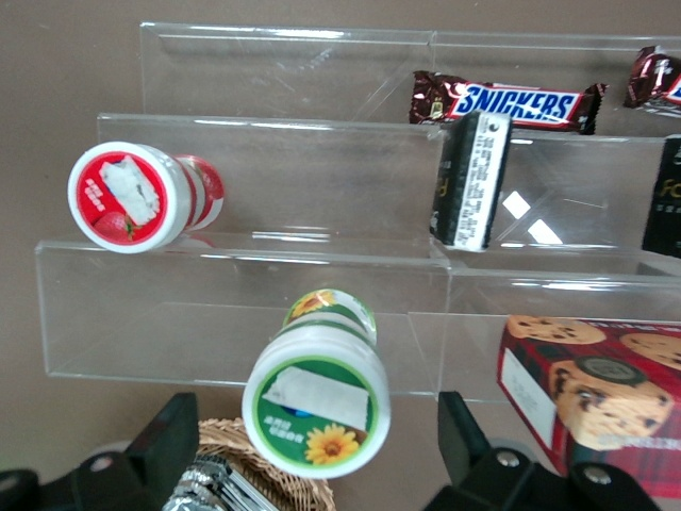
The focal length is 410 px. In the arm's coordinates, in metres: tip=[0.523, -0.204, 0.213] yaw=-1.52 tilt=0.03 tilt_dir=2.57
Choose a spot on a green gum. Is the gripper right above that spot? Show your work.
Green gum: pixel (317, 399)
Spot straight below the gripper: (319, 397)
Error right in the image ≈ 0.000 m
Error up in the image ≈ 0.002 m
Image right, in the arm's axes = (cos(yaw), sin(yaw)) = (cos(-1.52), sin(-1.52)) = (0.051, -0.999)
Image up, in the arm's axes = (-sin(yaw), cos(yaw)) = (0.999, 0.051)
Move = error right × image right + error up × image up = 0.000 × (0.051, -0.999) + 0.002 × (0.999, 0.051) = (0.002, 0.000) m
Goal = tip + move = (0.523, -0.204) + (0.002, 0.000) = (0.525, -0.204) m
Distance to move = √(0.002² + 0.000²) = 0.002 m
Lined up (within 0.02 m)? 0.002 < 0.02, so yes
